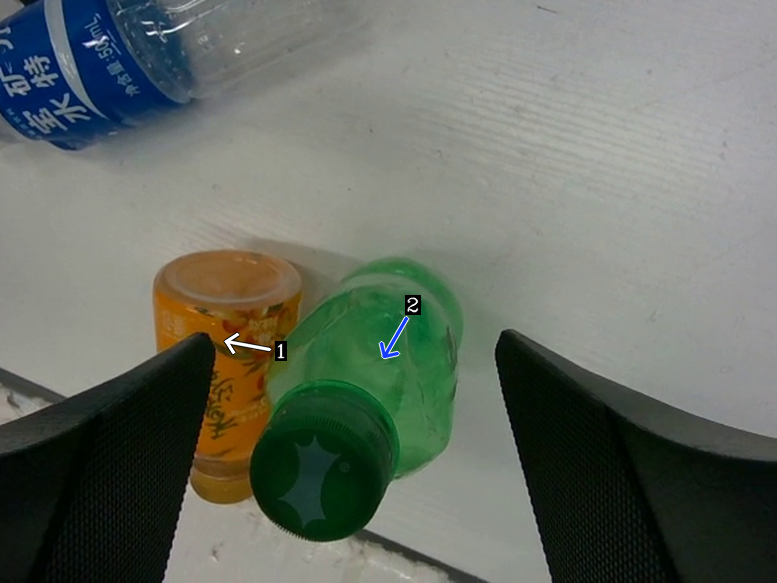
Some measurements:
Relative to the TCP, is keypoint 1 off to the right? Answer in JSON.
{"answer": false}
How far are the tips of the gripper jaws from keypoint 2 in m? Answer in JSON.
{"answer_m": 0.013}
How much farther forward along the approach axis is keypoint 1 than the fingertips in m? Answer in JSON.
{"answer_m": 0.028}
